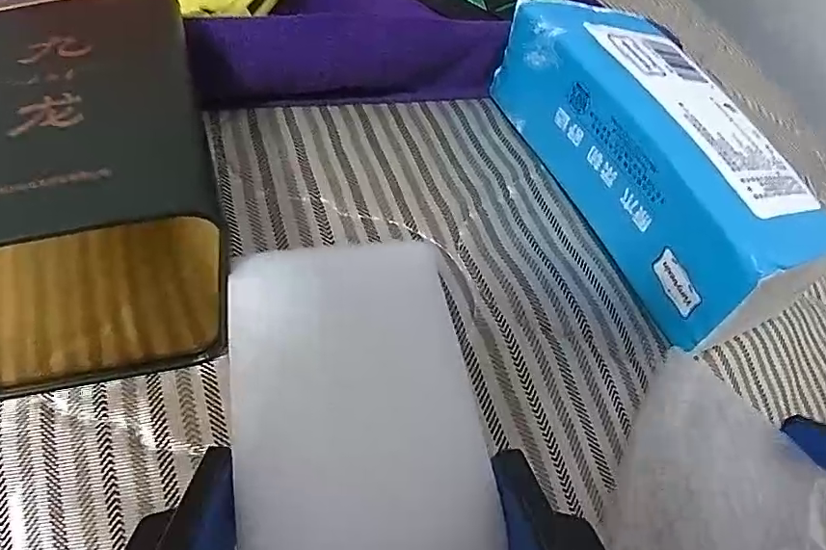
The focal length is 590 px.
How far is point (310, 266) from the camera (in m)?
0.131
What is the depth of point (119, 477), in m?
0.142
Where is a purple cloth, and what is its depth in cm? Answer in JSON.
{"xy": [342, 40], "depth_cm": 22.3}
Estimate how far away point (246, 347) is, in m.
0.120
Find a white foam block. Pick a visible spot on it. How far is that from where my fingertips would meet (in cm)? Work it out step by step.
Where the fingertips would meet: pixel (361, 463), depth ≈ 13.1 cm
White foam block: pixel (363, 484), depth ≈ 10.7 cm
Ahead = object depth - fingertip depth = 10.7 - 13.1 = -2.4 cm
Right of the fingertips ≈ 0.0 cm
Down from the fingertips ≈ -0.2 cm
Total distance = √(ahead² + right² + down²) = √((-2.4)² + 0.0² + (-0.2)²) = 2.4 cm
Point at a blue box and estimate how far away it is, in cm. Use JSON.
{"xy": [711, 227], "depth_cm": 16.9}
